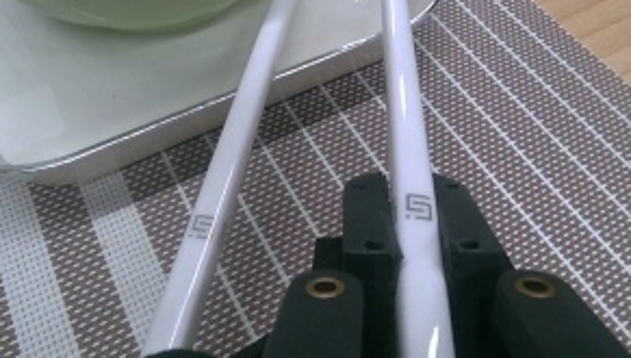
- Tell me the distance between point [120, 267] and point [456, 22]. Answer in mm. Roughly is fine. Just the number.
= 132
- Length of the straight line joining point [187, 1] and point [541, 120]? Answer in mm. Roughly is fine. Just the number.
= 110
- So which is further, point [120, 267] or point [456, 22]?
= point [456, 22]
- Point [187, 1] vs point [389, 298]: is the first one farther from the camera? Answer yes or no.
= yes
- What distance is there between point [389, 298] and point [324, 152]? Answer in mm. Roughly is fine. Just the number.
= 68
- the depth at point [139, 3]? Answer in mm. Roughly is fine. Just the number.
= 129
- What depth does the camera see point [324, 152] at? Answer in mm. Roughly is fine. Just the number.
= 136
